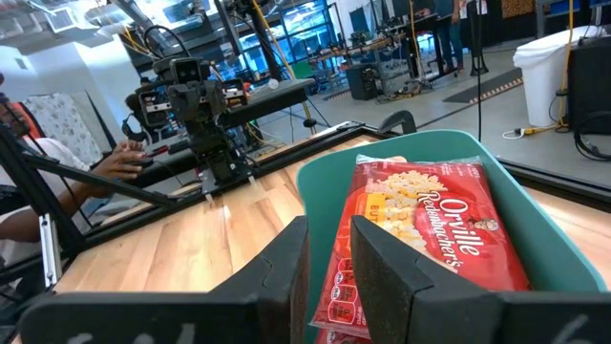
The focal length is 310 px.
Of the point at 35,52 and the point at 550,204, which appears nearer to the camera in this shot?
the point at 550,204

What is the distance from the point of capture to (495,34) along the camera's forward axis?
4750mm

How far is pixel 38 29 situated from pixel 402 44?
4.956 m

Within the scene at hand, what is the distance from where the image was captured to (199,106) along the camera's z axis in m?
0.561

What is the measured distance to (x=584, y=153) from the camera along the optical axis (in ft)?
5.910

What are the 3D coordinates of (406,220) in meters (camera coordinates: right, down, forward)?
(0.074, 0.034, 0.221)

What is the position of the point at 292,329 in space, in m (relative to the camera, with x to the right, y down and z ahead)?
(-0.002, 0.035, 0.069)

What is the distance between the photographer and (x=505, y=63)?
429.0 centimetres

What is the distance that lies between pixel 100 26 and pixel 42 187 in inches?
191.48

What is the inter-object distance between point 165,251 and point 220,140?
270 millimetres

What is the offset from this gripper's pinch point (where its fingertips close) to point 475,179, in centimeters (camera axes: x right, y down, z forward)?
(12.5, -1.4, 13.1)

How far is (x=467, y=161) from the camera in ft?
0.863

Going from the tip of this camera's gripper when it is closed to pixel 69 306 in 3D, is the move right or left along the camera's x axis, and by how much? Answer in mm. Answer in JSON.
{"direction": "left", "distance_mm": 37}

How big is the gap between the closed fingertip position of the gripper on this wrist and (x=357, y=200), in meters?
0.144

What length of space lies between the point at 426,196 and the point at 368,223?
15.9 cm

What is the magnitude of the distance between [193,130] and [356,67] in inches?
178.64

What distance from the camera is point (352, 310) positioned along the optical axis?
7.25 inches

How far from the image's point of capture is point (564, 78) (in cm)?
203.8

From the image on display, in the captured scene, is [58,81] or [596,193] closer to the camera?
[596,193]

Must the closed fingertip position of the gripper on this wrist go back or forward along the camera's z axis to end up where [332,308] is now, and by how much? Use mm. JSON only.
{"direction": "forward", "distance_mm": 79}

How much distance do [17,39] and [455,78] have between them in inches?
236.82

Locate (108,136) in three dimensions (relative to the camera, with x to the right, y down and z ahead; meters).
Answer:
(-3.082, -0.590, 4.850)

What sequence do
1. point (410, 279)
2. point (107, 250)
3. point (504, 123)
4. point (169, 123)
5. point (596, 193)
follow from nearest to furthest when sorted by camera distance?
point (410, 279)
point (596, 193)
point (169, 123)
point (107, 250)
point (504, 123)

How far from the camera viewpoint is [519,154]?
2.030 m

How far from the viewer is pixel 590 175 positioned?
5.290ft

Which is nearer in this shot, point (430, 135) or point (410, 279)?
point (410, 279)

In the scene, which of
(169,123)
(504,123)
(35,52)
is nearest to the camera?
(169,123)
